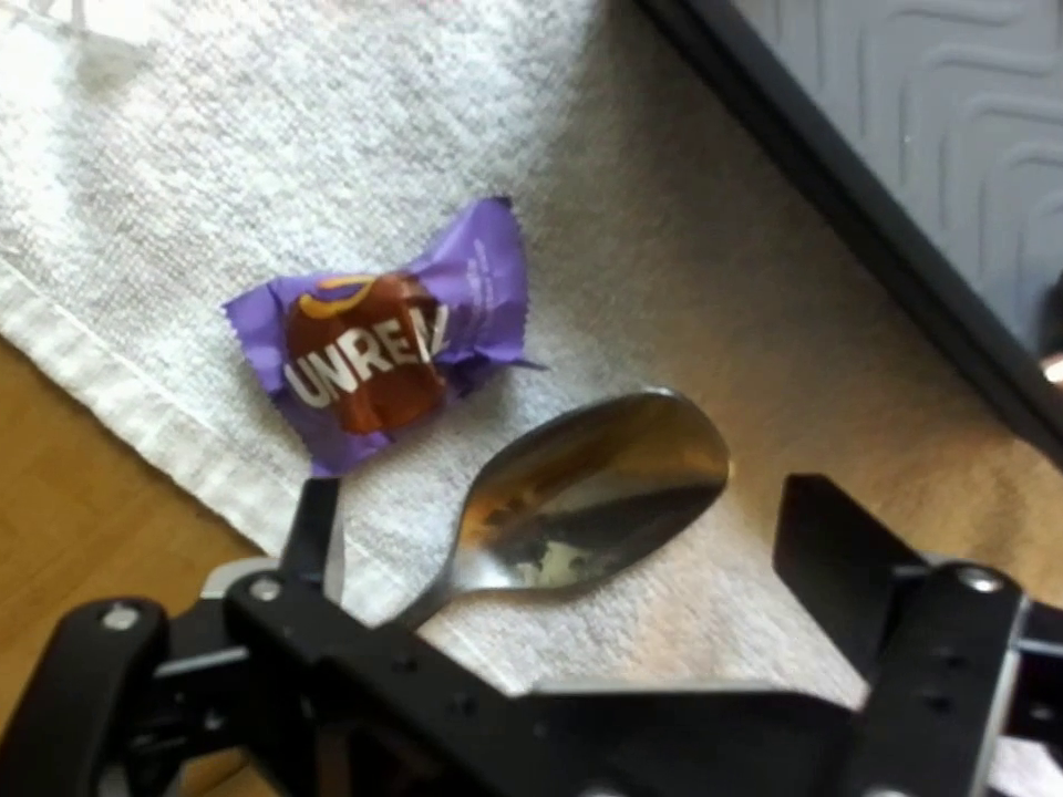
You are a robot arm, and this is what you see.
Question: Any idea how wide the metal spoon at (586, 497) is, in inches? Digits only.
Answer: 1.5

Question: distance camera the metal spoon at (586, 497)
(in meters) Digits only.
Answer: 0.171

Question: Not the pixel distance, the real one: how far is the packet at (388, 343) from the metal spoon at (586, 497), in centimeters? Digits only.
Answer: 5.3

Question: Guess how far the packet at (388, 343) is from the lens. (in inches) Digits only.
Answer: 6.4

